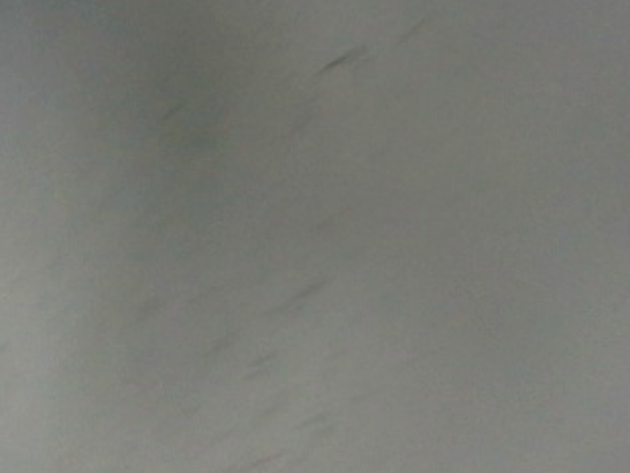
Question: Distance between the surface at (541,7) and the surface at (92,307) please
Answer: approximately 111 millimeters

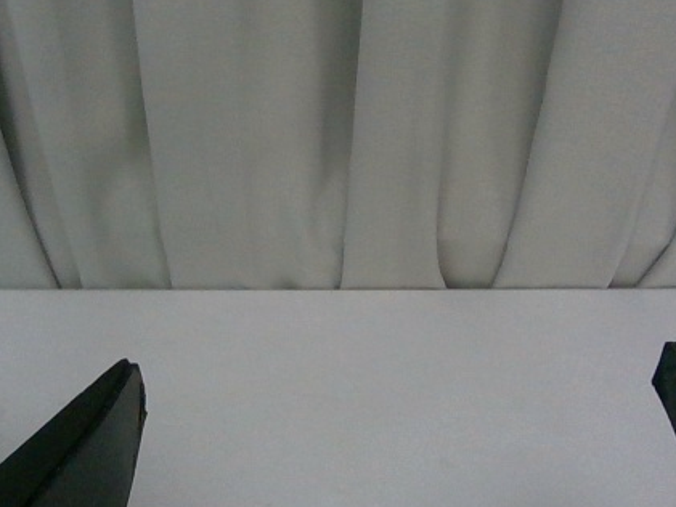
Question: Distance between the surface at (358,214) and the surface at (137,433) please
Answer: approximately 372 millimeters

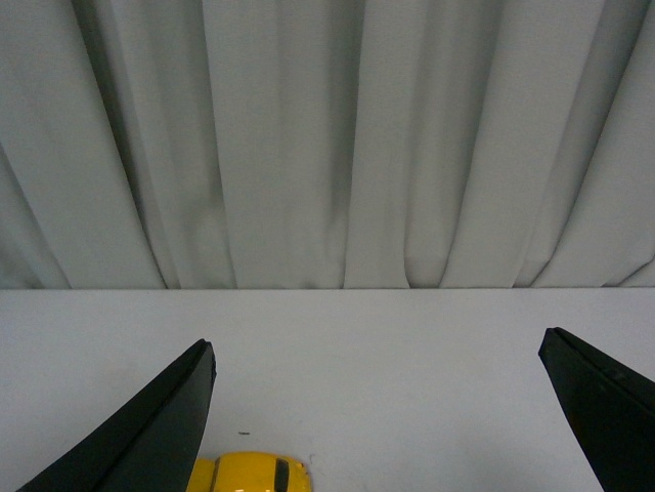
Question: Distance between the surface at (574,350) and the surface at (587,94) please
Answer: approximately 394 millimeters

